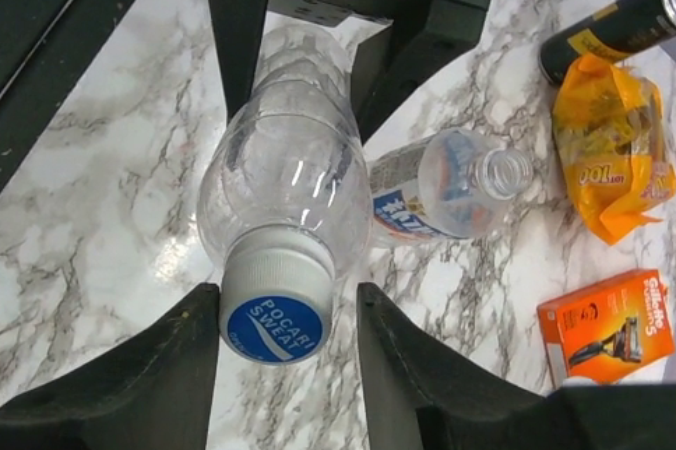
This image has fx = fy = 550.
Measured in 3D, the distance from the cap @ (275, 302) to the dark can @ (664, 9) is 21 inches.
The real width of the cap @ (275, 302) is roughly 1 inch.
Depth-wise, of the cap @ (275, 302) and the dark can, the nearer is the cap.
